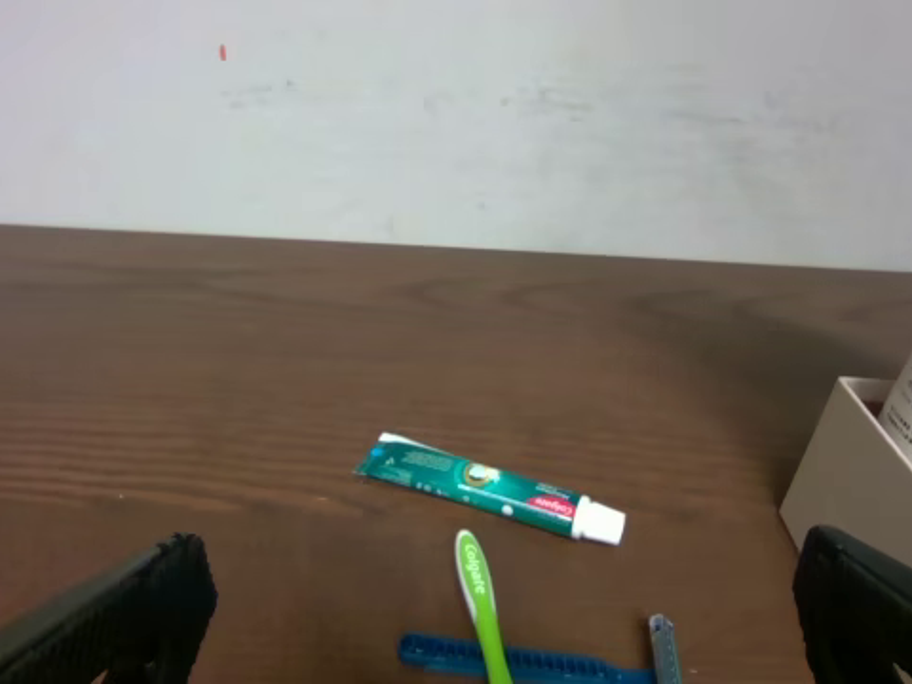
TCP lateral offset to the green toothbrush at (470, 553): left: 8 mm
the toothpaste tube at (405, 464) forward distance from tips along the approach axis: 200 mm
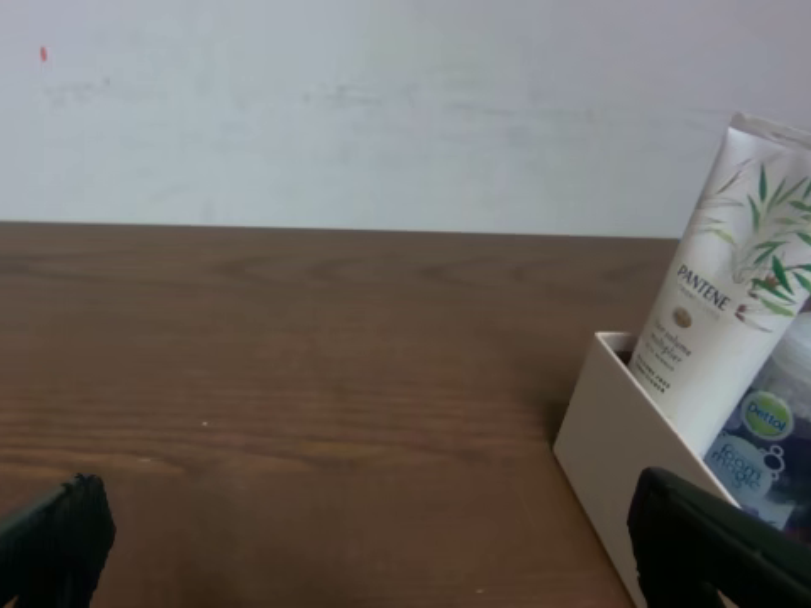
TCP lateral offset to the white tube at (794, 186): right: 172 mm
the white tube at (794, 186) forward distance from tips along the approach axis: 142 mm
